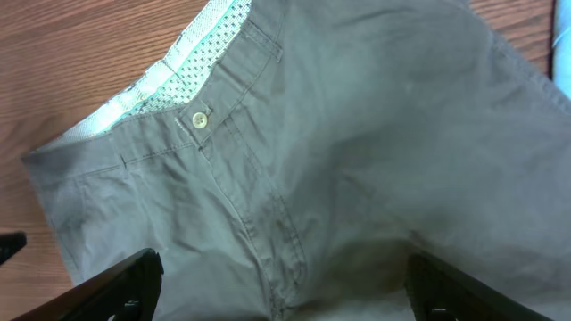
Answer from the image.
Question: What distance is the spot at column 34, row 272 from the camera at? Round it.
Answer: 36 centimetres from the camera.

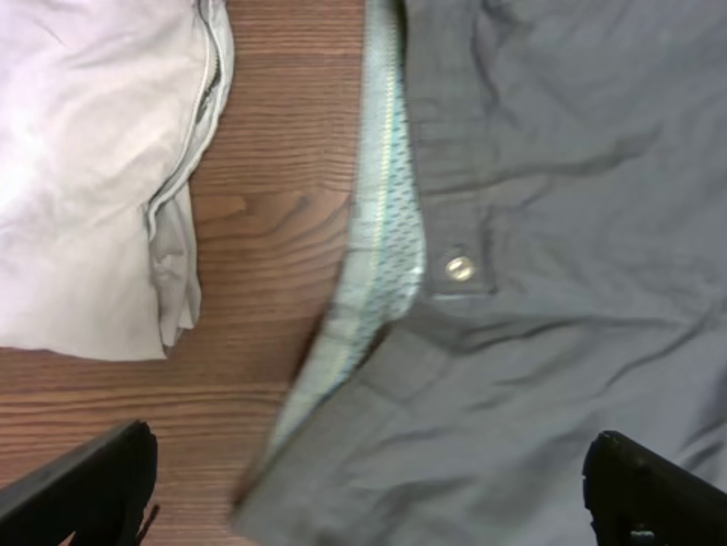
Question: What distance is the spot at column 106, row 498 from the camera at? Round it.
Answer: 8 centimetres from the camera.

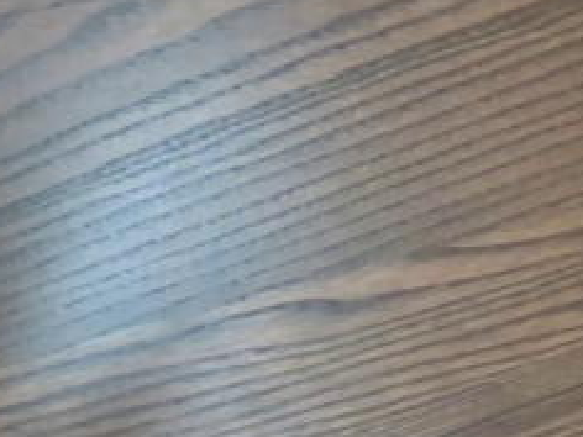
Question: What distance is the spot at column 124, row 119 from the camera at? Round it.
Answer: 30 centimetres from the camera.

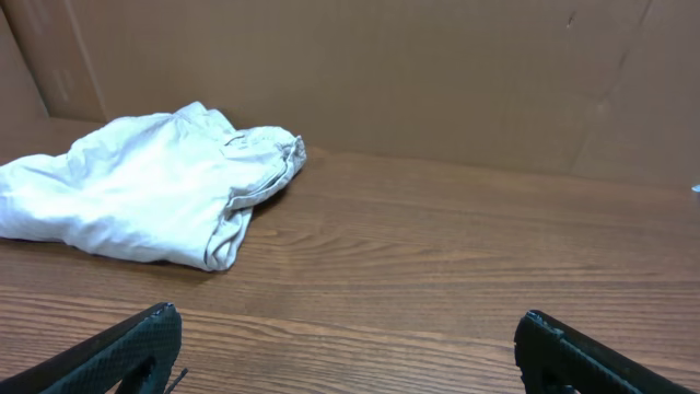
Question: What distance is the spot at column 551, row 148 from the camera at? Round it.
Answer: 60 centimetres from the camera.

